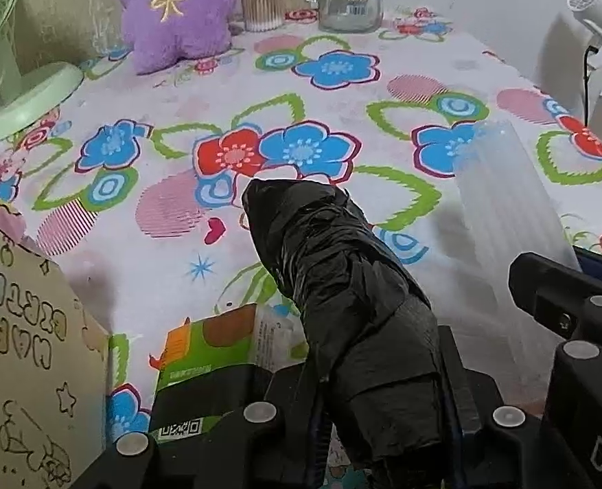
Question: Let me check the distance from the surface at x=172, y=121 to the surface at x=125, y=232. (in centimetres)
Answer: 13.3

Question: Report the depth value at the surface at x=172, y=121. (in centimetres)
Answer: 34.8

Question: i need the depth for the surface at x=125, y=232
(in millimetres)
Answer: 257

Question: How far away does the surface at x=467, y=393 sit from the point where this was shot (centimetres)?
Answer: 7.8

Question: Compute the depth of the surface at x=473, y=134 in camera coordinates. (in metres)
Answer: 0.286

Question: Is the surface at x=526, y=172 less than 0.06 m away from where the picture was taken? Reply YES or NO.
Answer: NO

